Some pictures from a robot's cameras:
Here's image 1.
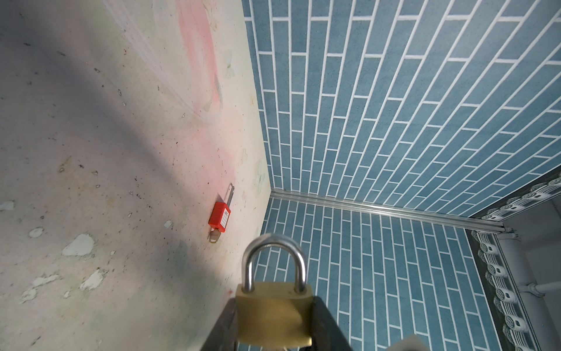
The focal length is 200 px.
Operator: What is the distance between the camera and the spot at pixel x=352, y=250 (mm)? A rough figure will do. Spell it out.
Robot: Eight hundred nine millimetres.
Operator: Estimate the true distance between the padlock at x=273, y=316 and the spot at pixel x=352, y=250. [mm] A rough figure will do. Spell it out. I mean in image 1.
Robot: Eight hundred twelve millimetres.
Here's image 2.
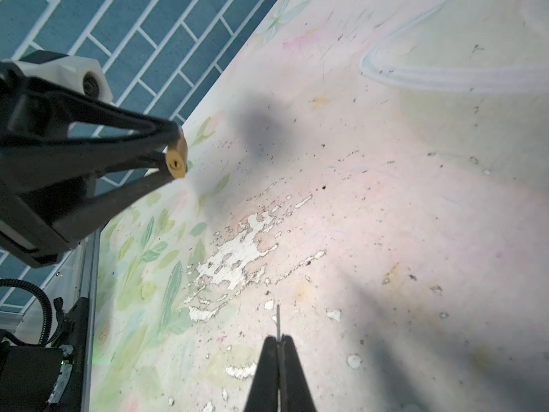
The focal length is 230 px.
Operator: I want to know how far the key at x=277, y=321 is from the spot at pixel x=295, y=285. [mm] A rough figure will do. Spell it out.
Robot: Twenty-five millimetres.
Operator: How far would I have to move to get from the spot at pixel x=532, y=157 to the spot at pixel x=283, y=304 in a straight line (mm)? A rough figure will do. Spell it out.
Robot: One hundred fifty-three millimetres.
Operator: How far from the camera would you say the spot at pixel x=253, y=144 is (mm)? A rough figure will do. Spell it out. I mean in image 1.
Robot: Five hundred sixty-four millimetres.
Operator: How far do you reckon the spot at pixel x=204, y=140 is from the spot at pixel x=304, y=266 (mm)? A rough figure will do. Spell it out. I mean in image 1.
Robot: Two hundred eighty-five millimetres.
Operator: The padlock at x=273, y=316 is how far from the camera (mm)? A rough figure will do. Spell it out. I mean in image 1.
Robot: Eighty-five millimetres.
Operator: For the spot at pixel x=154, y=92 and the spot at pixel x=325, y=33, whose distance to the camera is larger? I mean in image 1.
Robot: The spot at pixel x=325, y=33.
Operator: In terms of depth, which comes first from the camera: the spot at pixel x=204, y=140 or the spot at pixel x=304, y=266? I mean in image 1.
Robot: The spot at pixel x=304, y=266.
